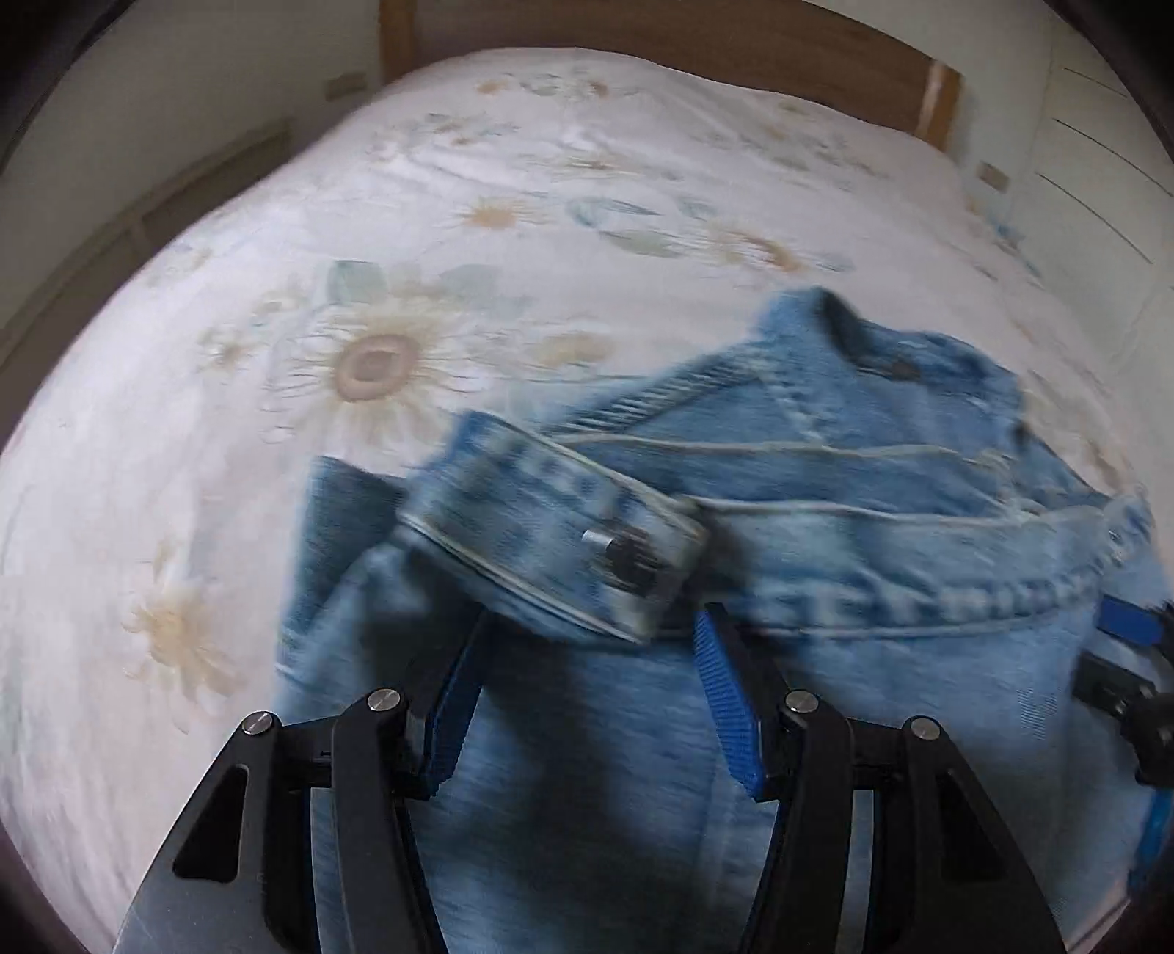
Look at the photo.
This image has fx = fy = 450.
### Does the cuff stretch wider than 90 mm? (Y/N)
N.

### Which object, the cuff or the light-blue denim jacket, has more distance to the camera?
The light-blue denim jacket.

### What's the biggest dimension of the cuff? Use mm.
About 71 mm.

### Estimate the distance from the camera to the bed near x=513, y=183. Use mm.
About 339 mm.

